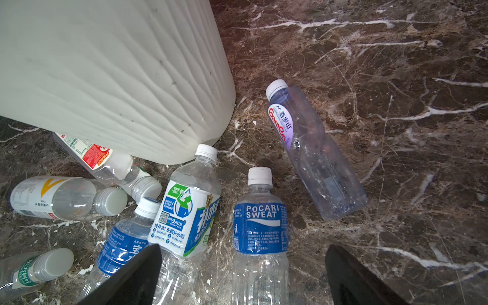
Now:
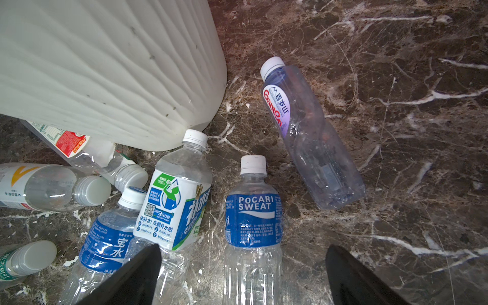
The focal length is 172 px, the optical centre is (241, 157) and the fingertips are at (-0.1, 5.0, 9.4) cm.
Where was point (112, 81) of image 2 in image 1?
[140, 103]
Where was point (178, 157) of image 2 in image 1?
[190, 170]
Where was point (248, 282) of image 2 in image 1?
[255, 288]
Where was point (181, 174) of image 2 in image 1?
[194, 185]
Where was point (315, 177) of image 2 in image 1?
[318, 188]
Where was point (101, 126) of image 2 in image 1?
[126, 141]
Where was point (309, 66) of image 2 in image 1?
[311, 86]
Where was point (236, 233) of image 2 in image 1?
[243, 240]
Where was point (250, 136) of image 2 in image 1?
[257, 151]
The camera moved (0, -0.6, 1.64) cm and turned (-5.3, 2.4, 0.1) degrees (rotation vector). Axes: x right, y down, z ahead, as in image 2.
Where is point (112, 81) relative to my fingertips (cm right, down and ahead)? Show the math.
Same point in image 1: (140, 103)
Lens distortion: small
With the camera's turn undone = (140, 103) rotated by (5.3, -2.4, -0.1) degrees = (126, 83)
Disparity in x = 126 − 112 = 14 px
Pixels from centre = 126 − 241 = -115 px
Depth = (focal length × move right − pixels from centre × move ahead) ÷ disparity = (172 × 0 − (-115) × 1.64) ÷ 14 = (0 − (-188.6)) ÷ 14 = 188.6 ÷ 14 = 13.5 cm
Right of the camera ≈ -10.2 cm
Down from the camera ≈ -5.6 cm
Offset = (right, down, depth) − fingertips = (-10.2, -5.6, 13.5) − (-0.1, 5.0, 9.4) = (-10.1, -10.6, 4.1) cm
Between the fingers? no
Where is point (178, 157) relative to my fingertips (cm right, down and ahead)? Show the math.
Same point in image 1: (190, 170)
Lens distortion: small
With the camera's turn undone = (190, 170) rotated by (5.3, -2.4, -0.1) degrees = (182, 154)
Disparity in x = 182 − 178 = 4 px, too small to triangulate
Depth ≈ 20.5 cm
Right of the camera = (x − centre x) × depth ÷ focal length = (178 − 241) × 20.5 ÷ 172 = -7.5 cm
Down from the camera = (y − centre y) × depth ÷ focal length = (157 − 157) × 20.5 ÷ 172 = 0.0 cm
Offset = (right, down, depth) − fingertips = (-7.5, 0.0, 20.5) − (-0.1, 5.0, 9.4) = (-7.4, -5.0, 11.1) cm
Between the fingers? no
